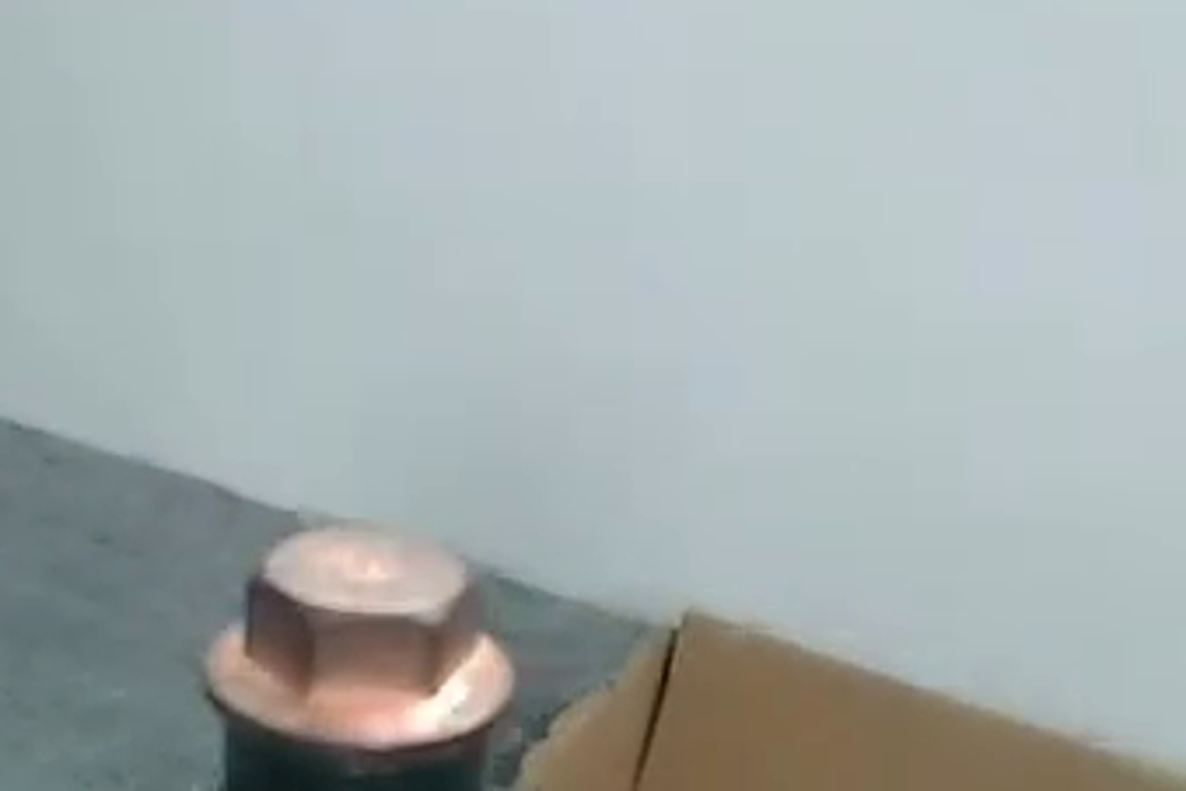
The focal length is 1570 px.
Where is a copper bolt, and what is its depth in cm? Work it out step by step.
Pixel: (358, 649)
Endpoints: (245, 612), (513, 679)
Apparent span = sqrt((513 - 245)^2 + (679 - 612)^2) = 276 px
Real span: about 1.9 cm
Distance = focal length * real span / apparent span = 1570 * 1.9 / 276 = 10.8 cm
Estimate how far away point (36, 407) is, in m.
0.43
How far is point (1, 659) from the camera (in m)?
0.34
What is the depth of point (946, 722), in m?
0.25
